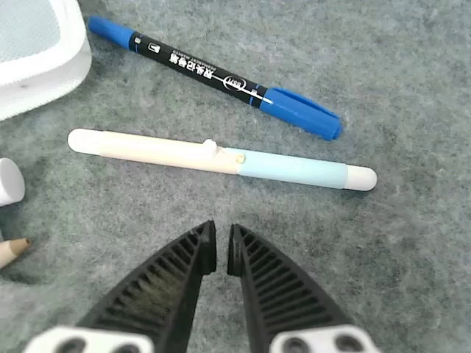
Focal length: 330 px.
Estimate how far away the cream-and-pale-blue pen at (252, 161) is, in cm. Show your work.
True size ~ 14.4 cm
Edges: (68, 136), (376, 178)
Apparent size = sqrt((376 - 68)**2 + (178 - 136)**2) = 311 px
Depth = focal length * true size / apparent size = 330 * 14.4 / 311 = 15.3 cm
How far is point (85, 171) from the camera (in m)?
0.16
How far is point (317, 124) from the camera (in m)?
0.16
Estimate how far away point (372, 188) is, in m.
0.16
